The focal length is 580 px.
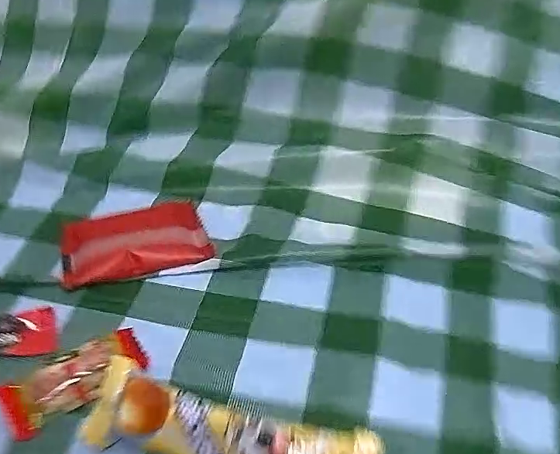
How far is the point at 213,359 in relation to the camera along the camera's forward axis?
0.26 meters

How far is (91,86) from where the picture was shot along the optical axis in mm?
387

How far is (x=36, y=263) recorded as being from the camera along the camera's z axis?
0.30 meters

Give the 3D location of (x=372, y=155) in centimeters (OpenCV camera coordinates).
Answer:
(5.9, -4.7, 37.0)

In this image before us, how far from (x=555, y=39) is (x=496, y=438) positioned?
0.27m

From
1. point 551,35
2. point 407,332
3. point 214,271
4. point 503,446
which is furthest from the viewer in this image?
point 551,35

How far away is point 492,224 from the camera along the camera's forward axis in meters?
0.35

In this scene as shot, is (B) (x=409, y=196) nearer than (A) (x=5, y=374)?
No

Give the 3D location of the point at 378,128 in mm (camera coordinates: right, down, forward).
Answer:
(64, -66, 378)

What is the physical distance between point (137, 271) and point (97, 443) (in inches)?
4.02

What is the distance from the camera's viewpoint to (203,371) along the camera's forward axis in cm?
25.4

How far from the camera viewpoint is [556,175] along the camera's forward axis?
1.184ft

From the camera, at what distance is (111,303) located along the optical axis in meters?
0.28

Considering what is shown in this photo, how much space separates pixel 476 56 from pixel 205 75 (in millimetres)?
180

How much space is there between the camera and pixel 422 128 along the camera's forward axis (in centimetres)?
37.5

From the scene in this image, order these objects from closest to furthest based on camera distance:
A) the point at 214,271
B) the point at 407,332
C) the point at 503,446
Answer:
1. the point at 503,446
2. the point at 407,332
3. the point at 214,271

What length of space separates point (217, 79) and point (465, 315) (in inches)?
8.62

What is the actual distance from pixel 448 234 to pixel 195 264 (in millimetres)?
151

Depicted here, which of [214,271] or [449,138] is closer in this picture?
[214,271]

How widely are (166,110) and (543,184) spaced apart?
0.839ft

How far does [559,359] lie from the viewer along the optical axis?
270 mm

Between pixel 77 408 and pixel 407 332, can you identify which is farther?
pixel 407 332

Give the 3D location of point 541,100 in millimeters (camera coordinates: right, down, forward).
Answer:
(177, -93, 365)
